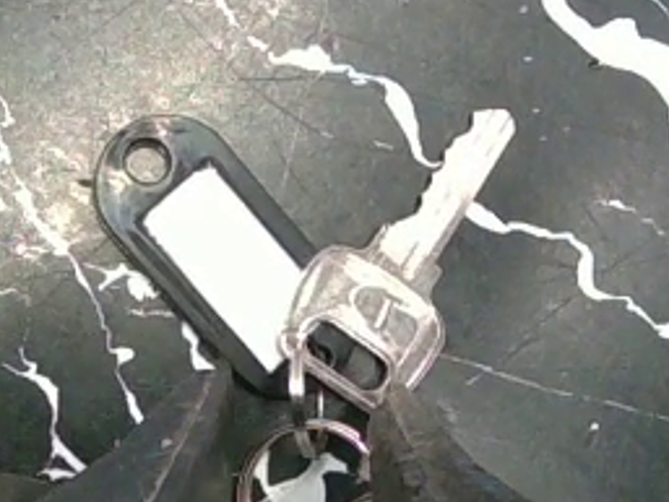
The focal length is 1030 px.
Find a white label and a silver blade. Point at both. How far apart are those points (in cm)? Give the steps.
White label: at (204, 227), depth ≈ 15.2 cm
Silver blade: at (412, 245), depth ≈ 16.0 cm
Offset across the image ≈ 3.2 cm
Depth offset = 16.0 − 15.2 = 0.8 cm
Straight-line distance = √(offset across the image² + depth offset²) = √(3.2² + 0.8²) = 3.3 cm
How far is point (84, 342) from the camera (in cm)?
15.0
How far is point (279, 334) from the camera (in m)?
0.152
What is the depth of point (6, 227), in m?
0.148
